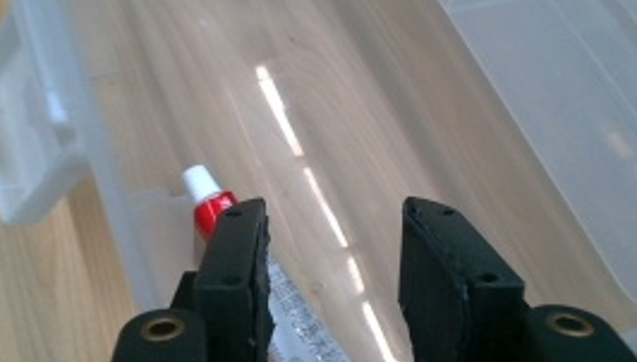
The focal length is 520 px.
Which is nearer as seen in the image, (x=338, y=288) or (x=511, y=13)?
(x=338, y=288)

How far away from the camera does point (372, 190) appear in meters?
0.267

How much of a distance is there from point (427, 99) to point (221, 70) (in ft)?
0.381

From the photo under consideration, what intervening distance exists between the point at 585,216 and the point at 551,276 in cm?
4.4

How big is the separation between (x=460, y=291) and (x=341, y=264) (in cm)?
17.3

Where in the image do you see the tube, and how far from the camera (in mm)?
(298, 336), 208 mm

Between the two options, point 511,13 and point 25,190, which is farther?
point 511,13

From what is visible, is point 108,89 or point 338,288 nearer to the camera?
point 338,288

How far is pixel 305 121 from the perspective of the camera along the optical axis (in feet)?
0.910

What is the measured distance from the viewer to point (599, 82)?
335 mm

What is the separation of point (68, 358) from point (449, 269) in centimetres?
18.2

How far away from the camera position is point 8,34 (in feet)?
0.602

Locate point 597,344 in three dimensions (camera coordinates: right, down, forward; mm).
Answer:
(34, 20, 65)

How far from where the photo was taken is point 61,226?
0.225m

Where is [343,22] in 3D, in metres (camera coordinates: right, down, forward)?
(0.015, -0.094, 0.315)

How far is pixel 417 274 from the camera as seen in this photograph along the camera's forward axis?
90 millimetres

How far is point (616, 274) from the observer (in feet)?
0.902

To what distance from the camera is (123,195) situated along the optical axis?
13.6 cm
